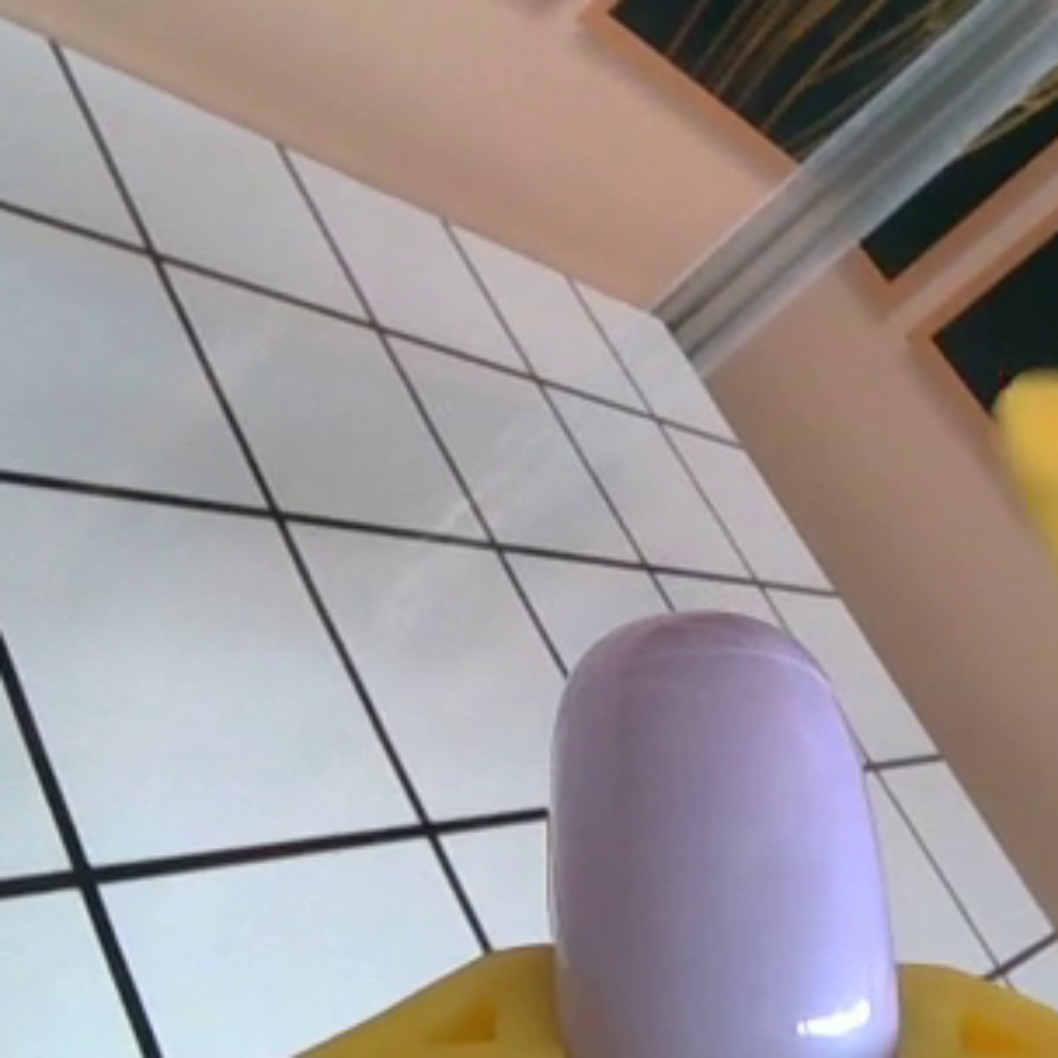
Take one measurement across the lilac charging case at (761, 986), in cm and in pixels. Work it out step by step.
Actual size ≈ 1.9 cm
Edge pixels: (560, 1003), (896, 975)
Apparent size = √((896 - 560)² + (1003 - 975)²) = 337 px
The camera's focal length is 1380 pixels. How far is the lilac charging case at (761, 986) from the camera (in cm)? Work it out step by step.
Depth = focal length × actual size / apparent size = 1380 × 1.9 / 337 = 7.8 cm
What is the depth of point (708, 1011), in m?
0.072
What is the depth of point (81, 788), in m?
0.272
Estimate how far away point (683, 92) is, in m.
0.696
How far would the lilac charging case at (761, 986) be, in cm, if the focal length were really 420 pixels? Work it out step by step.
Depth = focal length × actual size / apparent size = 420 × 1.9 / 337 = 2.4 cm
